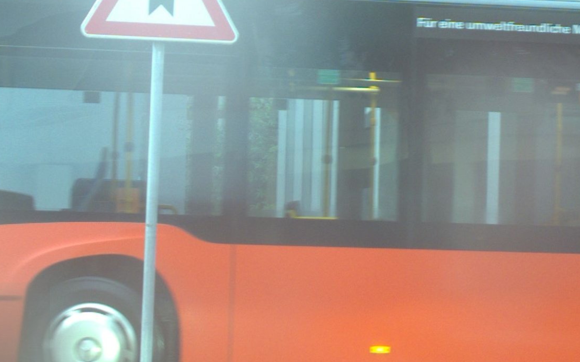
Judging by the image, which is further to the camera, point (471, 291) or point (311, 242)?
point (471, 291)

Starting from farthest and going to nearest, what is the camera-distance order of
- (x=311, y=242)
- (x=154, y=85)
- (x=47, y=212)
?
(x=154, y=85) > (x=47, y=212) > (x=311, y=242)

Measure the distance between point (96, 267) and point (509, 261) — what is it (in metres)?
2.69

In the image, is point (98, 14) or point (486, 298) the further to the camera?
point (486, 298)

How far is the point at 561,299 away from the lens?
1188 centimetres

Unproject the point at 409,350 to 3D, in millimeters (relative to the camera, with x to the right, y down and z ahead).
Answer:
(755, 1069, 11422)

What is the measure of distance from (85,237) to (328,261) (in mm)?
1573

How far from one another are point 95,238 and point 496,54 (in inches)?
114

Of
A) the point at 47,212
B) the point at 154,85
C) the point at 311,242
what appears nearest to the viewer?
the point at 311,242

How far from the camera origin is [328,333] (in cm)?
1166

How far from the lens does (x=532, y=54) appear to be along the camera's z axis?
11.9m

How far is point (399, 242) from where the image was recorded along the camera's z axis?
11.8 meters

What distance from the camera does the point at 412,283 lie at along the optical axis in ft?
38.6

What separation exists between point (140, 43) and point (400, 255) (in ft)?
9.39

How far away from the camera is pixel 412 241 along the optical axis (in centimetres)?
1171

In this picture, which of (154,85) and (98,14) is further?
(154,85)

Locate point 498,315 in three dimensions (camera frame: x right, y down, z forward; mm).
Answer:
(1370, 880, 11808)

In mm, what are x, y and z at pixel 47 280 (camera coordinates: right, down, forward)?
(-1537, 624, 11430)

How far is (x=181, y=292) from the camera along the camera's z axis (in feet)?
38.7

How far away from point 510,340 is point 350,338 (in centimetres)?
106

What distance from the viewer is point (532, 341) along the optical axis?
11855 mm

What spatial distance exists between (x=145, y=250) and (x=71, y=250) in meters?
0.47

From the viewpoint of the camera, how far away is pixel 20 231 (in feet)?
37.3
